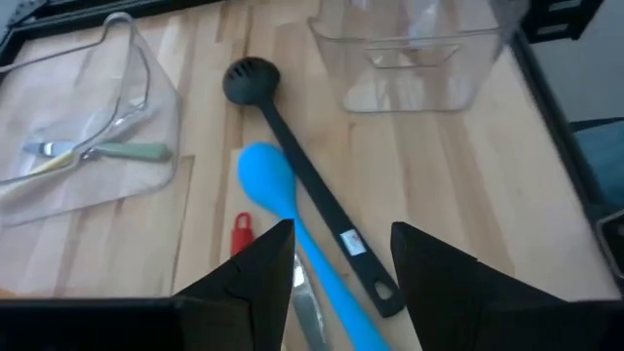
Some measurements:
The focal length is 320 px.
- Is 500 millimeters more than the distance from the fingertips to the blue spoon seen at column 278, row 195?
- Yes
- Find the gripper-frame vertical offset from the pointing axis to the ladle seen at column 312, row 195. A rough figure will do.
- 6 centimeters down
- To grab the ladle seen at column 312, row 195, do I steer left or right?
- Left
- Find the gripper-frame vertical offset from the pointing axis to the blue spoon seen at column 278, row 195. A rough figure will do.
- 7 centimeters down
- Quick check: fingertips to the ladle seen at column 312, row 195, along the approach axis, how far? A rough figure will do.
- ~18 centimeters
